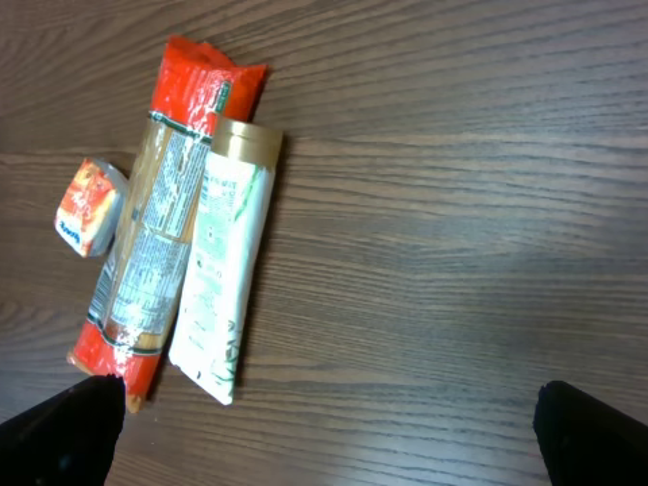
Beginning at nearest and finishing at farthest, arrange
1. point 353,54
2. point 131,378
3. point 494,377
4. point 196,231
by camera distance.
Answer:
point 494,377
point 353,54
point 196,231
point 131,378

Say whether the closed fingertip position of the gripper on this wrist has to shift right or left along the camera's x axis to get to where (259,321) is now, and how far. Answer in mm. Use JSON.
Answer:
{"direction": "left", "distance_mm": 51}

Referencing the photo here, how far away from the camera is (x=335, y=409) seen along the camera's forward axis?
1.053 ft

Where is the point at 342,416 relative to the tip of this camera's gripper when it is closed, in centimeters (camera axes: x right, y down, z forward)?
(1.2, 9.2, 22.4)

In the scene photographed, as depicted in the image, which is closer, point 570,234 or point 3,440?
point 3,440

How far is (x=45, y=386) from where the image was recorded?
1.518ft

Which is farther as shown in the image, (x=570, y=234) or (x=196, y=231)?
(x=196, y=231)

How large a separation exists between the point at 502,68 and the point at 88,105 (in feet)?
1.216

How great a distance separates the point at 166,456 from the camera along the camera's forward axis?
1.287 feet

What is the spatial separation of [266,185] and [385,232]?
0.291 ft

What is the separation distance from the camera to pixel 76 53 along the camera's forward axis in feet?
1.394

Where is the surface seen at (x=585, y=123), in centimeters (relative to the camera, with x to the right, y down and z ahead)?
(15.0, -6.9, 24.8)

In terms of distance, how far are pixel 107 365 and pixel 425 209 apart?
0.941ft

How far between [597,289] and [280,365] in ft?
0.729

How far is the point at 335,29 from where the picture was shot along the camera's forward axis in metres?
0.311

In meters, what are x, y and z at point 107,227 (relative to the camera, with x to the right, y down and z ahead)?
(-0.189, -0.014, 0.384)

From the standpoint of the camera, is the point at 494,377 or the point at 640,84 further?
the point at 494,377

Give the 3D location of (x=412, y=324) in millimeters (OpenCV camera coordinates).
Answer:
(60, 55, 295)

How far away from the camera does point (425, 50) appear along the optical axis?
0.284m

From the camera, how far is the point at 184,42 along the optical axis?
34.9 centimetres

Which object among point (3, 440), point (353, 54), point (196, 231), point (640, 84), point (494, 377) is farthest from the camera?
point (196, 231)

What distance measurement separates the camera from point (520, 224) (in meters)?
0.264

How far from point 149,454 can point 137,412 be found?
0.129 feet

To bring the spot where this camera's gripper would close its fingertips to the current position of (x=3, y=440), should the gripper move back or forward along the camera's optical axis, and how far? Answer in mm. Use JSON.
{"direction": "back", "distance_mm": 30}

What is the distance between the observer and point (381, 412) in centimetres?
30.6

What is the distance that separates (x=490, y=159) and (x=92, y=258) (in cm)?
36.8

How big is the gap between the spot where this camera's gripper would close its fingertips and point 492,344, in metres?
0.209
